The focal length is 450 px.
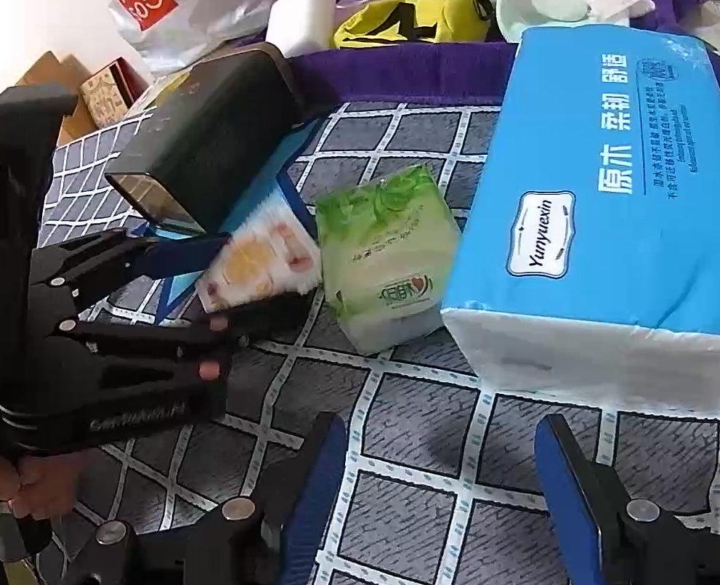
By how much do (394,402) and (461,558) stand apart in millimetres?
61

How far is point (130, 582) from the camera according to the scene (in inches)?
2.35

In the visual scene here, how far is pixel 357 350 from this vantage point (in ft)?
0.564

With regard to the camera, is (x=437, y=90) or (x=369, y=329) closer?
(x=369, y=329)

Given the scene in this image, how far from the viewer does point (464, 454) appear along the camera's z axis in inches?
5.50

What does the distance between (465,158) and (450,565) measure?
0.608 feet

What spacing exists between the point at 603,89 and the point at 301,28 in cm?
24.6

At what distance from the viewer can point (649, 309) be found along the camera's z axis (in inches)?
3.44

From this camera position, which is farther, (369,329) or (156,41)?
(156,41)

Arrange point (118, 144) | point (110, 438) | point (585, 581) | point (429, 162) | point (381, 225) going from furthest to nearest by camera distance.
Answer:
point (118, 144) > point (429, 162) > point (381, 225) > point (110, 438) > point (585, 581)

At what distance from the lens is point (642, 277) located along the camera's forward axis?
91 millimetres

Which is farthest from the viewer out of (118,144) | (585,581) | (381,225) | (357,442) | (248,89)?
(118,144)

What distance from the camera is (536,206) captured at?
0.113 m

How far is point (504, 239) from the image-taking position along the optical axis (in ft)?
0.372

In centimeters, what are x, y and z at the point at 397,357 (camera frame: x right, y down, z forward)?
(1.4, 2.5, 17.0)

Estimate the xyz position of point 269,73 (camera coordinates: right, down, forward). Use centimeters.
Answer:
(-6.3, -14.0, 26.0)

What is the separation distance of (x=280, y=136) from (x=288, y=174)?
0.143ft

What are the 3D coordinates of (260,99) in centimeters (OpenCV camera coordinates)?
(-6.7, -12.1, 26.2)

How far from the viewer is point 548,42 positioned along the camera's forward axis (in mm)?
157

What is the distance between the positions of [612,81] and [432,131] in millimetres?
120

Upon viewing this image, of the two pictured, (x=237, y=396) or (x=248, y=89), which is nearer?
(x=237, y=396)

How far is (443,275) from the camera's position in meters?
0.153

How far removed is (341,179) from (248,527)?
19.6cm
